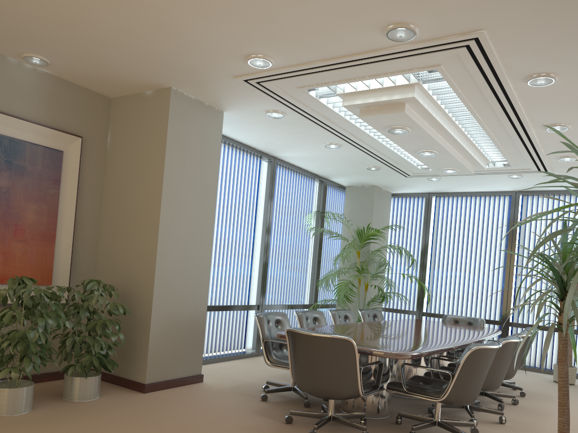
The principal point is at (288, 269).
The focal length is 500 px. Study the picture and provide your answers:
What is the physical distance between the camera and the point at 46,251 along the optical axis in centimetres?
489

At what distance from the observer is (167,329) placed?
5095 mm

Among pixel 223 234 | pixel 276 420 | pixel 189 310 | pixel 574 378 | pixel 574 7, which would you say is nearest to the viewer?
pixel 574 7

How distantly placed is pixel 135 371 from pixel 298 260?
4.18m

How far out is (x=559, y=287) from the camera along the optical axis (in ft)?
7.06

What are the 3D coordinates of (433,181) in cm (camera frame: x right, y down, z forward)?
(243, -148, 840)

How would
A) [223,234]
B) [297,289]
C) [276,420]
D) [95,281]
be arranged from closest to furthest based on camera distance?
[276,420], [95,281], [223,234], [297,289]

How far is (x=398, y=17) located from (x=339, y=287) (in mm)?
5825

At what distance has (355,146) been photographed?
6.56m

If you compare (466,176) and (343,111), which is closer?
(343,111)

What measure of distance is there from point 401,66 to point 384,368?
105 inches

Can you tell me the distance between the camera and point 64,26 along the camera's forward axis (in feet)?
12.6

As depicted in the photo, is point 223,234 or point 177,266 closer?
point 177,266

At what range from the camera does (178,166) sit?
507 centimetres

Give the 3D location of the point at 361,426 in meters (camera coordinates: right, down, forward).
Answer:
(0.59, 1.27, 4.03)

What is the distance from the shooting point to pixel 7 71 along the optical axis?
4.51 m

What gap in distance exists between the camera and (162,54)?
13.7 ft

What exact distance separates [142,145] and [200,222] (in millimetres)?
985

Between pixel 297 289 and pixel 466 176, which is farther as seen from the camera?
pixel 297 289

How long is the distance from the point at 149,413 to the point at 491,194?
278 inches

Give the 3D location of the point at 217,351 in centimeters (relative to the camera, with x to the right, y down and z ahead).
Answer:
(-100, 114, 692)

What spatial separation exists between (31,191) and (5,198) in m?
0.26

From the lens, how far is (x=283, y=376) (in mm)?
6248
